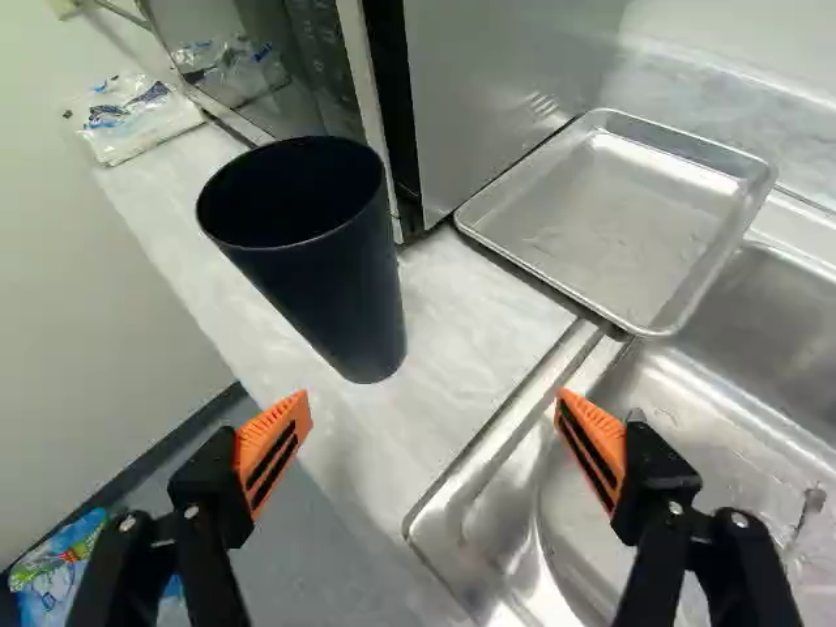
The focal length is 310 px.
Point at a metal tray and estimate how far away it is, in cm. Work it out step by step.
Pixel: (628, 212)
Endpoints: (535, 149), (724, 263)
Apparent size = sqrt((724 - 535)**2 + (263 - 149)**2) = 221 px
Actual size ~ 24.2 cm
Distance from the camera = focal length * actual size / apparent size = 310 * 24.2 / 221 = 33.9 cm
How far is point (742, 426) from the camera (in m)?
0.419
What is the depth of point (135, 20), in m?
0.461
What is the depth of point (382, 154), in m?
0.231
